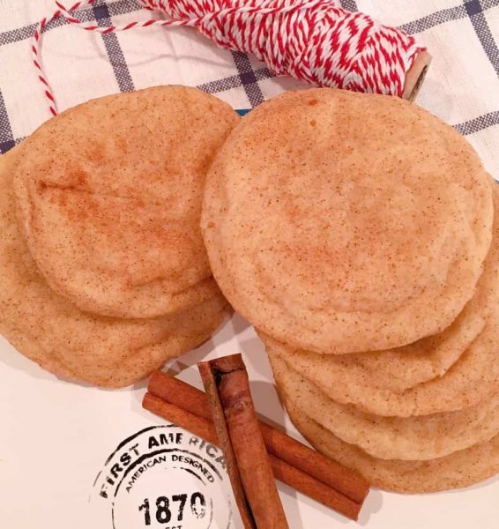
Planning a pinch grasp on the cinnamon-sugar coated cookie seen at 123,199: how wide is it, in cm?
Approx. 7.7 cm.
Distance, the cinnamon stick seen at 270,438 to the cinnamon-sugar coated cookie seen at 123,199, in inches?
Approx. 3.8 in.
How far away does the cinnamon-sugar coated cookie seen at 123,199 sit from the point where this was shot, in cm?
Approx. 31.4 cm.
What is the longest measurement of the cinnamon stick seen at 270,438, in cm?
Approx. 8.4 cm.
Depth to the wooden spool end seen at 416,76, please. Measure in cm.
Approx. 35.6 cm.
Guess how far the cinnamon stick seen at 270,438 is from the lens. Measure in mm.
Approx. 326 mm.
